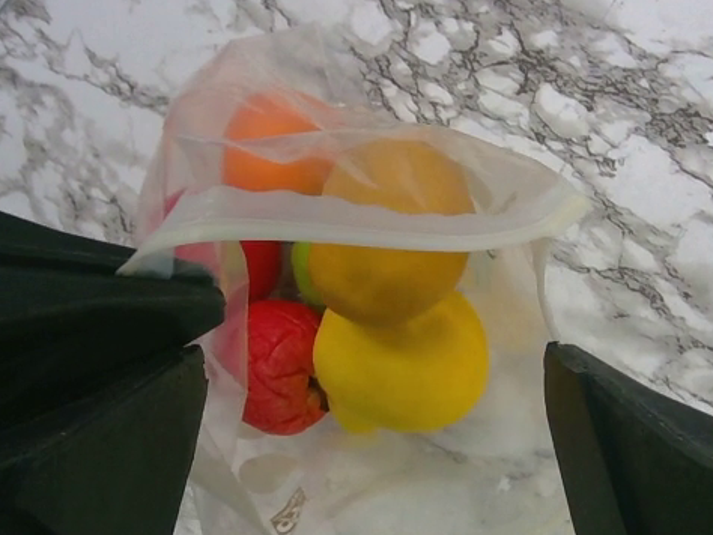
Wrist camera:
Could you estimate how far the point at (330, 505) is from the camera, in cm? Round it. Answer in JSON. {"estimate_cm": 33}
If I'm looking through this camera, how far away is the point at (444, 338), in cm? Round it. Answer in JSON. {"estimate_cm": 23}
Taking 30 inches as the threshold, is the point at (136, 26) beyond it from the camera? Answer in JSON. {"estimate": false}
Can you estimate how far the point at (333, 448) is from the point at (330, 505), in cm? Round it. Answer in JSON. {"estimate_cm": 3}
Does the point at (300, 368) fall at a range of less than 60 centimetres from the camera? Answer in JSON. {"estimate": true}
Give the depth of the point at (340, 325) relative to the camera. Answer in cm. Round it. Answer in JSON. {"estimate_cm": 24}
